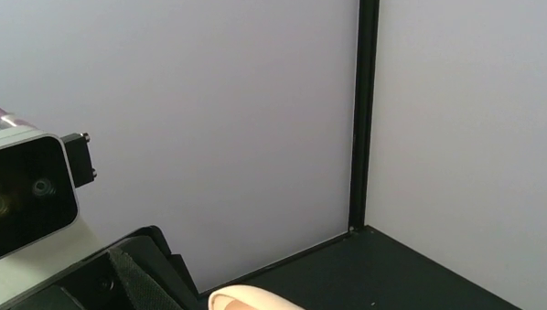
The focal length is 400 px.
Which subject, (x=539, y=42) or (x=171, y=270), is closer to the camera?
(x=171, y=270)

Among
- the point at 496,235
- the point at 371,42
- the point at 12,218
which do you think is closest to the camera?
the point at 12,218

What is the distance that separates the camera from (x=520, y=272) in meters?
0.669

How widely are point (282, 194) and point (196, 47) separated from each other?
35.5 cm

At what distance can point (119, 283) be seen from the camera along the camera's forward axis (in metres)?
0.164

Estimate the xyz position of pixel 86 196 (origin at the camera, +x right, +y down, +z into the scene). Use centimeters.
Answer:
(-30.2, 6.6, 62.3)

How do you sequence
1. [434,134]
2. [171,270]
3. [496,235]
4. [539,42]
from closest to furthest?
1. [171,270]
2. [539,42]
3. [496,235]
4. [434,134]

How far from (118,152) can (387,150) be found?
0.556 metres

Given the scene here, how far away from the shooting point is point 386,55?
0.827 meters

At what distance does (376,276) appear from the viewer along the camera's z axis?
2.539 feet

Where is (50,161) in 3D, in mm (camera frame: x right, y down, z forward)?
(-90, 3, 156)

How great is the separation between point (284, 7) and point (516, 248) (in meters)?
0.579

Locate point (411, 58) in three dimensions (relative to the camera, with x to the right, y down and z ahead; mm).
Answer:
(262, -184, 778)

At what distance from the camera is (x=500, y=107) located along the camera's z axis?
647 millimetres

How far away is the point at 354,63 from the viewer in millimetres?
868

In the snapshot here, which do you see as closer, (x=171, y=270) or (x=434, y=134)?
(x=171, y=270)

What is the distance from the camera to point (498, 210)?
2.240 ft

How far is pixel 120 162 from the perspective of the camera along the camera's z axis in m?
0.642

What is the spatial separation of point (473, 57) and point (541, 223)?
286mm

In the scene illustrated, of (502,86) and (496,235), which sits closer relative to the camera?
(502,86)

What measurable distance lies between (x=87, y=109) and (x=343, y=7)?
1.716 feet

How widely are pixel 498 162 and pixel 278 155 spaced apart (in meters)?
0.392

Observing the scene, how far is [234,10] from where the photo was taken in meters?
0.685
